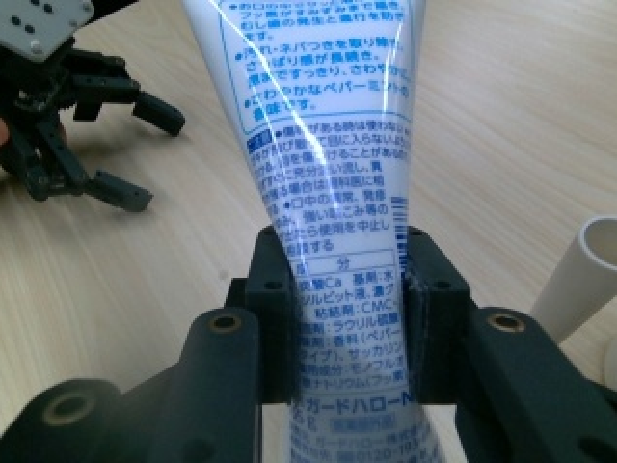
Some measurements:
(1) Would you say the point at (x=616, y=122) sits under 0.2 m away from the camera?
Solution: no
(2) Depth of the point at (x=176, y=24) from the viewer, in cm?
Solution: 46.5 cm
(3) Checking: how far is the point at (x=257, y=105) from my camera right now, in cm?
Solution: 8.4 cm
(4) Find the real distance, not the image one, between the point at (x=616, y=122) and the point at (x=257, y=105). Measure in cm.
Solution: 32.0 cm
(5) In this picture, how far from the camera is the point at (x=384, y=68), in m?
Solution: 0.084 m
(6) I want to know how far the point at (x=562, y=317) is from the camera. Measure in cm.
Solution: 17.6 cm
